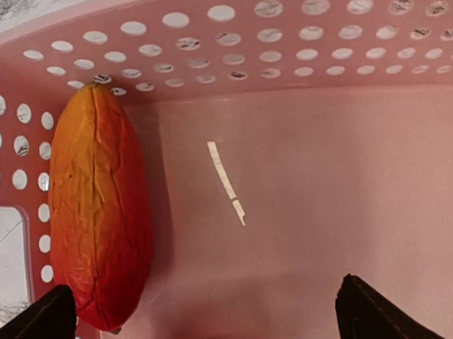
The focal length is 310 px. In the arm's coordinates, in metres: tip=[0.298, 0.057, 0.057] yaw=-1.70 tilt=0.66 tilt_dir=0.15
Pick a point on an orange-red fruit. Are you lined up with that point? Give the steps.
Orange-red fruit: pixel (100, 218)
Spot straight below the gripper: (225, 273)
Error right in the image: about -0.042 m
Error up in the image: about 0.029 m
Image right, in the arm's axes = (cos(yaw), sin(yaw)) = (cos(-1.70), sin(-1.70)) = (-0.129, -0.992)
Image up, in the arm's axes = (-sin(yaw), cos(yaw)) = (0.992, -0.129)
Move = error right * image right + error up * image up = -0.042 * (-0.129, -0.992) + 0.029 * (0.992, -0.129) = (0.034, 0.038) m
New position = tip + move = (0.298, 0.057) + (0.034, 0.038) = (0.332, 0.095) m
Distance to move = sqrt(0.034^2 + 0.038^2) = 0.051 m
Lined up (within 0.02 m)? 0.051 >= 0.02, so no
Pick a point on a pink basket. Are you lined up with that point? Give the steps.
Pink basket: pixel (213, 58)
Spot straight below the gripper: (225, 273)
Error right in the image: about 0.003 m
Error up in the image: about 0.090 m
Image right, in the arm's axes = (cos(yaw), sin(yaw)) = (cos(-1.70), sin(-1.70)) = (-0.129, -0.992)
Image up, in the arm's axes = (-sin(yaw), cos(yaw)) = (0.992, -0.129)
Move = error right * image right + error up * image up = 0.003 * (-0.129, -0.992) + 0.090 * (0.992, -0.129) = (0.089, -0.015) m
New position = tip + move = (0.298, 0.057) + (0.089, -0.015) = (0.387, 0.042) m
Distance to move = sqrt(0.089^2 + (-0.015)^2) = 0.090 m
Lined up (within 0.02 m)? 0.090 >= 0.02, so no
